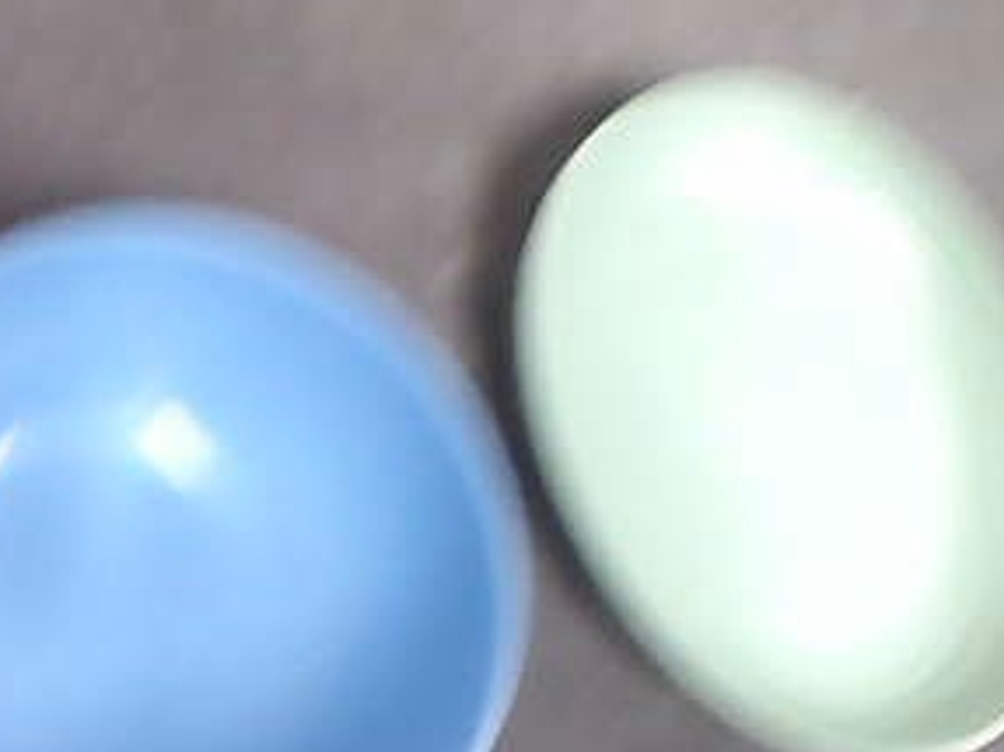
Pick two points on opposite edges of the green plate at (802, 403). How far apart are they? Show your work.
True size ≈ 20.0 cm
Edge pixels: (644, 97), (971, 751)
Size in pixels = √((971 - 644)² + (751 - 97)²) = 731 px
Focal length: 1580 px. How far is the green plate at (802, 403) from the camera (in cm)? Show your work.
Depth = focal length · true size / size in pixels = 1580 · 20.0 / 731 = 43.2 cm
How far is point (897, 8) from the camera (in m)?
0.577
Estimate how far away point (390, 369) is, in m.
0.348
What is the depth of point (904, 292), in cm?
50.7
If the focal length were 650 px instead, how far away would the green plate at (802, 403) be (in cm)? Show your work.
Depth = focal length · true size / size in pixels = 650 · 20.0 / 731 = 17.8 cm
